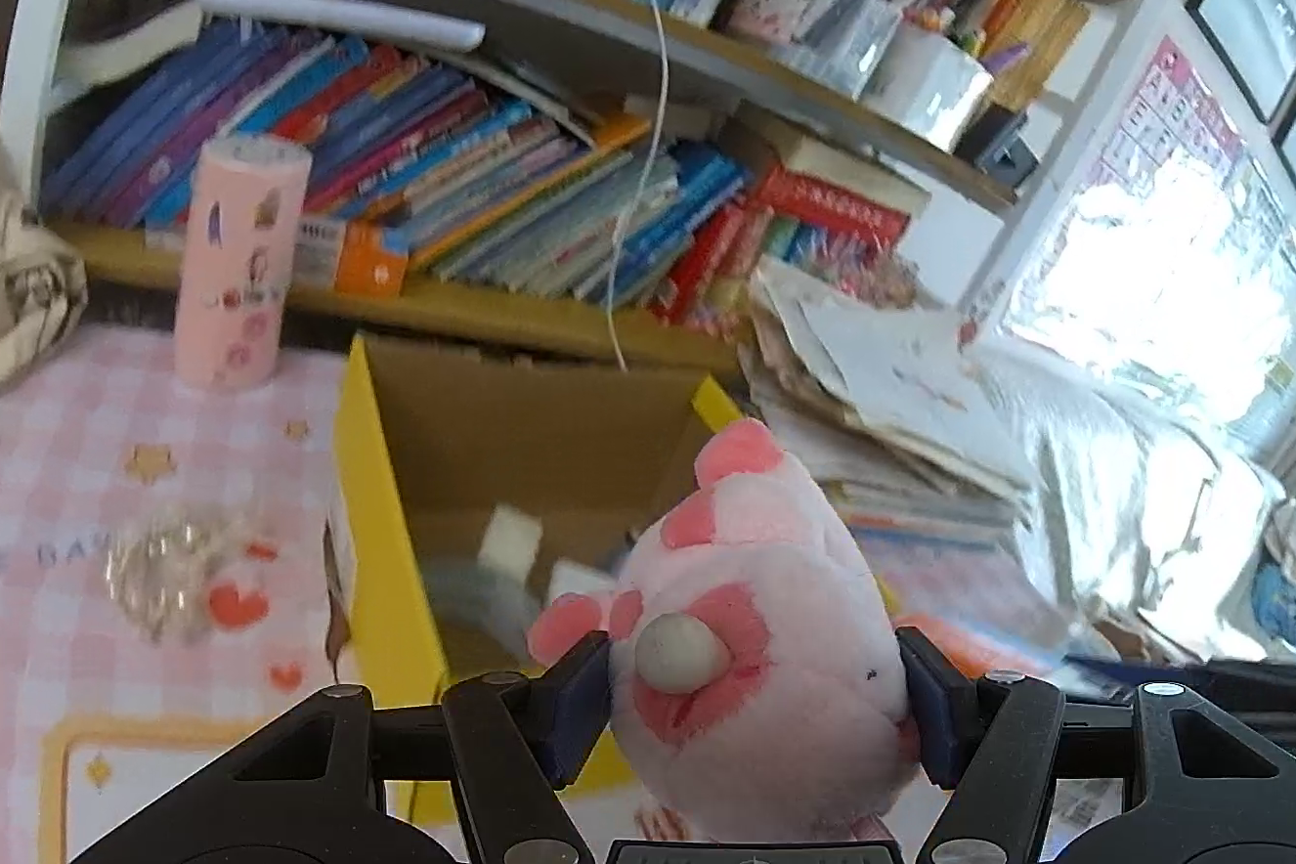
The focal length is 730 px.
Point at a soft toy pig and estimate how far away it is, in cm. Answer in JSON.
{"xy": [756, 671], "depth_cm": 11.4}
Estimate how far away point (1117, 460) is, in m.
1.403
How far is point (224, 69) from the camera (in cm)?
39.3
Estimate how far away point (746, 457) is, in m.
0.163
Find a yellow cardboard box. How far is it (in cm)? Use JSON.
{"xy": [383, 574], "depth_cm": 26.5}
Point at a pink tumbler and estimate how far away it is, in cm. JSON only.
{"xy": [238, 262], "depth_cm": 36.6}
